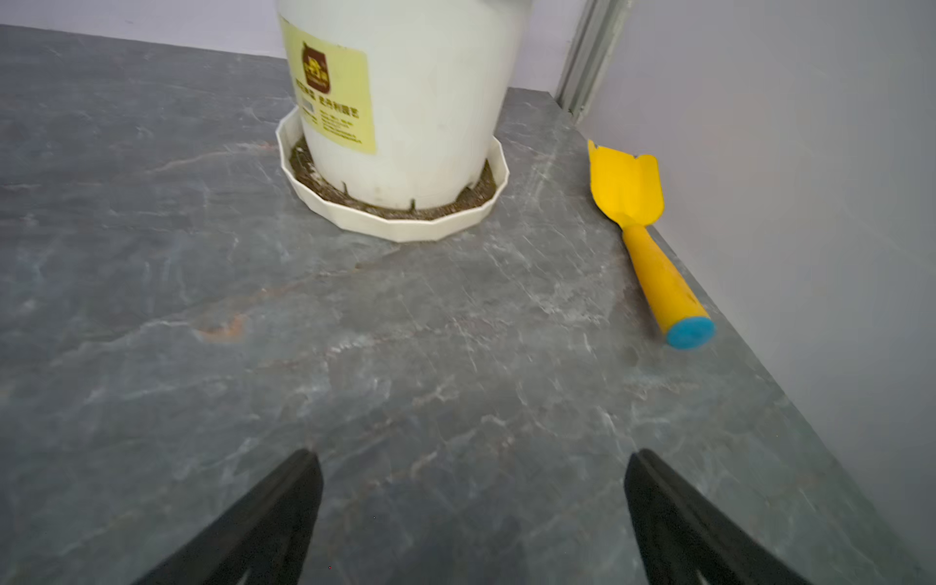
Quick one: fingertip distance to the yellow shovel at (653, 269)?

roughly 176 millimeters

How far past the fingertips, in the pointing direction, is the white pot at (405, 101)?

128 millimeters forward.

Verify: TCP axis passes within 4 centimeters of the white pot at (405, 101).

no

